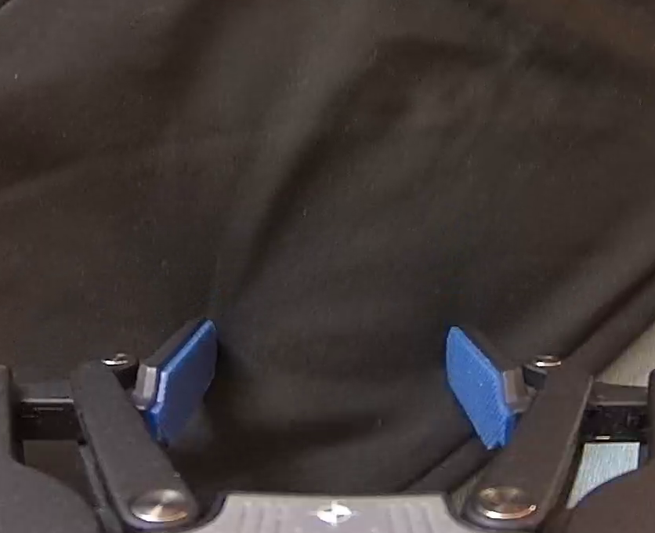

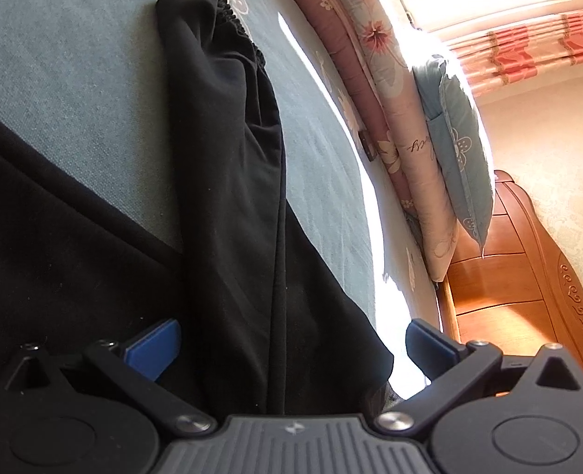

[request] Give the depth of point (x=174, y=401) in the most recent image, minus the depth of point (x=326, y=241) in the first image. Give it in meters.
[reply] -0.098 m.
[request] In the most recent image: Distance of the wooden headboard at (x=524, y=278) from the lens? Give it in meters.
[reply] 1.202 m.
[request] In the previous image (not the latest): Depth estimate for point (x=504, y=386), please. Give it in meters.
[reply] 0.104 m.
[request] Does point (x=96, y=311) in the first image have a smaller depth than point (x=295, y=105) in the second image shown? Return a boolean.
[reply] True
